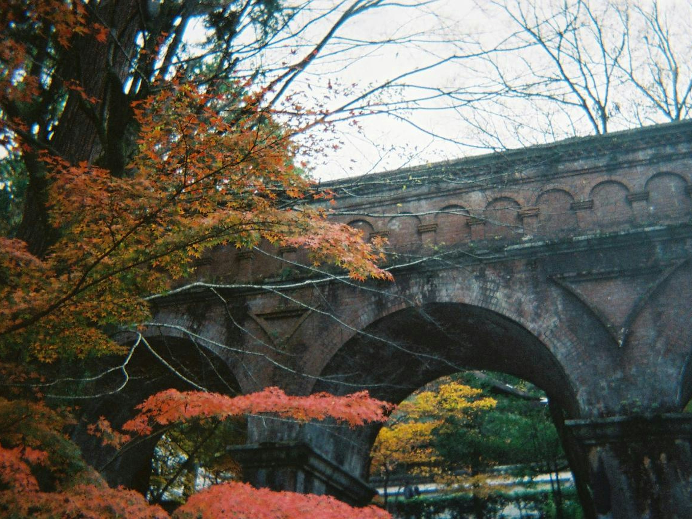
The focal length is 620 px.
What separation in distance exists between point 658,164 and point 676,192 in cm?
46

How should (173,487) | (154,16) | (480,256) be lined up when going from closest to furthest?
1. (154,16)
2. (480,256)
3. (173,487)

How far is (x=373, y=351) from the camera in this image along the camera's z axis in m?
9.27

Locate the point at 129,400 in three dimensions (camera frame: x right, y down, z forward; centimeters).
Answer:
(-388, 253, 1123)

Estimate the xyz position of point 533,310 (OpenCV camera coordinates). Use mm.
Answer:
(2485, 676, 8219)

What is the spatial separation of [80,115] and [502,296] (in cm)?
559

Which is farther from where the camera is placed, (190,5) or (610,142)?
(610,142)

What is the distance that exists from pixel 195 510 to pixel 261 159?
2898mm

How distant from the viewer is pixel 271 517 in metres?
5.34

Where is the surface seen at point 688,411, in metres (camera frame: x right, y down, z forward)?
(6.45, 2.86, 11.64)

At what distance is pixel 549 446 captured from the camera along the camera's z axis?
51.2 ft

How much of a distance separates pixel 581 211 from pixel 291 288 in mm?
4343

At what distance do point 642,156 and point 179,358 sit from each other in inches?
305

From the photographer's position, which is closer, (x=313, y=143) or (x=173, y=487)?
(x=313, y=143)

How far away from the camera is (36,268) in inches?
188

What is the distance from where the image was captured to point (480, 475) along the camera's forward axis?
52.5 ft

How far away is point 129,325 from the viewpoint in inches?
244

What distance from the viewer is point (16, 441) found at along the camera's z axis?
14.0 feet

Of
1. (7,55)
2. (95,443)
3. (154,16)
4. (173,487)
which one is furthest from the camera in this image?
(173,487)

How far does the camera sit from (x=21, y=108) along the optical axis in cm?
556

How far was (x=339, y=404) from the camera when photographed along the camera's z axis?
6.51m

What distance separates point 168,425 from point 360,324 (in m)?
2.90
